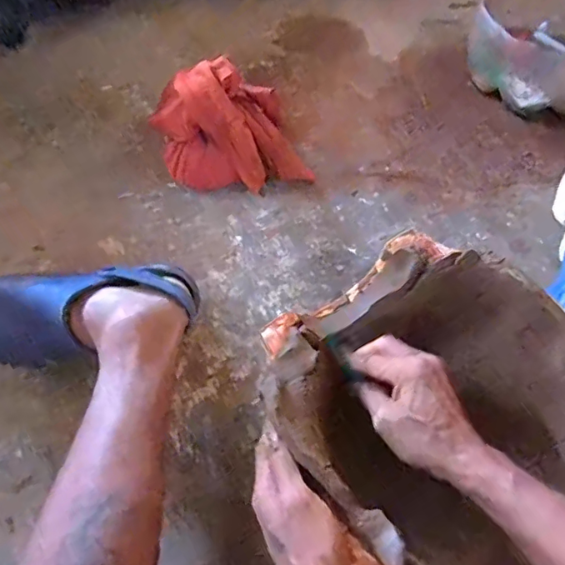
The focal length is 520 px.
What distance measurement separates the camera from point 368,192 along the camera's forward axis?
29.78 inches

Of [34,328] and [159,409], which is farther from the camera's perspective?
[34,328]

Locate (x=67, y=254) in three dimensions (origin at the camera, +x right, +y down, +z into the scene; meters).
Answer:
(-0.289, -0.038, 0.699)

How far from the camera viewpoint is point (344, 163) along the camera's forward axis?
2.542ft

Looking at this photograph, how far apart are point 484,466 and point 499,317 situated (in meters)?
0.153

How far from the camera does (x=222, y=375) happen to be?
0.612 metres

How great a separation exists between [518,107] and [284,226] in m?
0.420

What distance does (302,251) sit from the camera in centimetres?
70.3

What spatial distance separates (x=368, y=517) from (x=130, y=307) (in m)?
0.309

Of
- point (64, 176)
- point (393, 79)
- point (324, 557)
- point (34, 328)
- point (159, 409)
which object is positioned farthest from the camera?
point (393, 79)

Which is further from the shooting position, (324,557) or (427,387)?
(427,387)

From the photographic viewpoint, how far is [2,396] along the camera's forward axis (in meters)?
0.583

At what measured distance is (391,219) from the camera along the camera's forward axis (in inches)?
28.88

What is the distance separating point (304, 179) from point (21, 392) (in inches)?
18.09

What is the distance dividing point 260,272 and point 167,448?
0.249 meters

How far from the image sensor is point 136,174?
0.760 m

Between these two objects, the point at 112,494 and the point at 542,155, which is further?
the point at 542,155

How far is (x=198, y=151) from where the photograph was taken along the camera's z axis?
0.711 metres

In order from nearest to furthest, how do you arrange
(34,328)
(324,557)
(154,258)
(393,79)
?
(324,557) < (34,328) < (154,258) < (393,79)

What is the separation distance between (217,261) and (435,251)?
29.9cm

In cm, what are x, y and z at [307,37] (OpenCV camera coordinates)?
(4.6, -44.3, 93.6)

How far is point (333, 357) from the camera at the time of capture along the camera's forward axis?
486 mm

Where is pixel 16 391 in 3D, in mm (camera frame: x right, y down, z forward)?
(-302, 123, 589)
